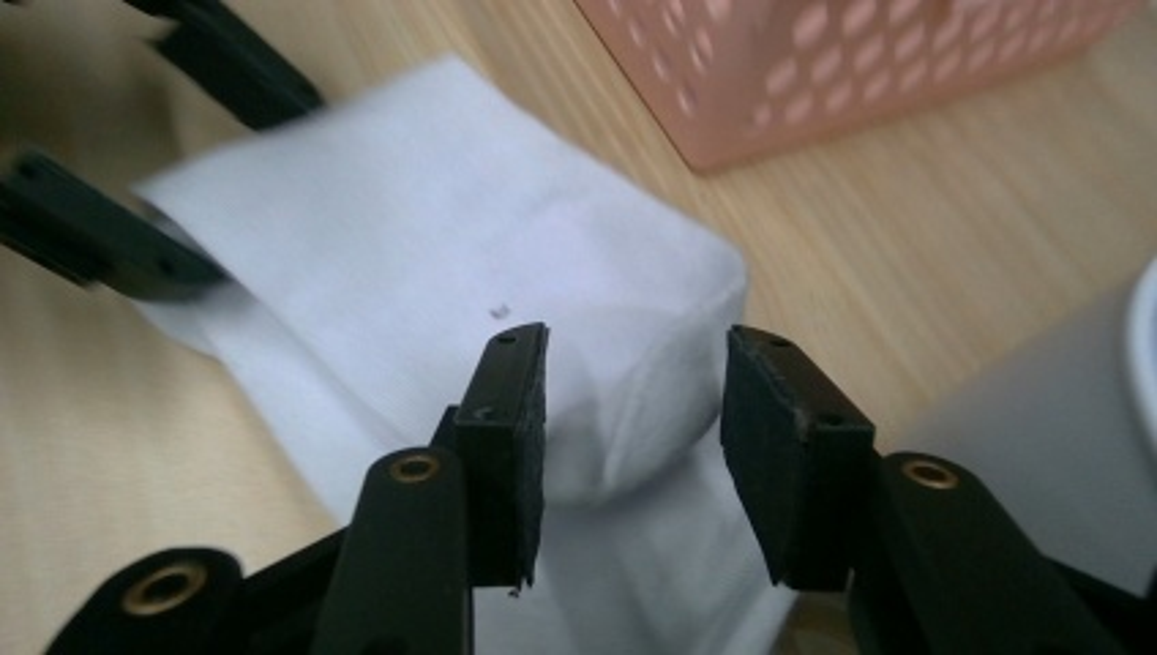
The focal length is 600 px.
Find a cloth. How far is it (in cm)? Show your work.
Pixel: (413, 222)
Edge pixels: (265, 135), (784, 615)
Size in the image = √((784 - 265)² + (615 - 135)²) = 707 px
Actual size ≈ 16.4 cm
Depth = focal length × actual size / size in the image = 600 × 16.4 / 707 = 13.9 cm
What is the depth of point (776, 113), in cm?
16.7
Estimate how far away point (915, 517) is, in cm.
5.9
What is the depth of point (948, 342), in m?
0.168
